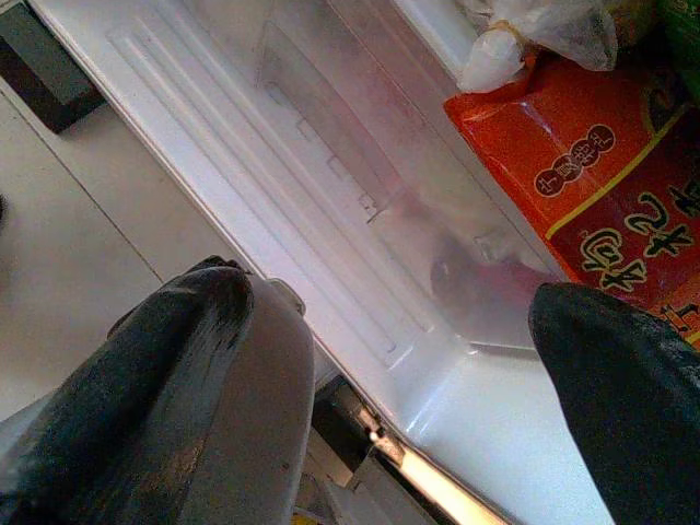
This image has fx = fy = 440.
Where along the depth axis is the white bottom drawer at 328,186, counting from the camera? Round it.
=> 19 inches
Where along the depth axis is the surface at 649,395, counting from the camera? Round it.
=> 3 inches
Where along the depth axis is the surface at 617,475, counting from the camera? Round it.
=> 3 inches
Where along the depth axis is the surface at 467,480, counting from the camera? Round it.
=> 15 inches
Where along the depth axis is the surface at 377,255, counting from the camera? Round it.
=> 20 inches
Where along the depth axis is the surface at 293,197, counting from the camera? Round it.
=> 19 inches
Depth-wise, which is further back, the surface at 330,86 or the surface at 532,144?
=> the surface at 330,86
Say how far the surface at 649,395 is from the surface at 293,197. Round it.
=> 18 inches
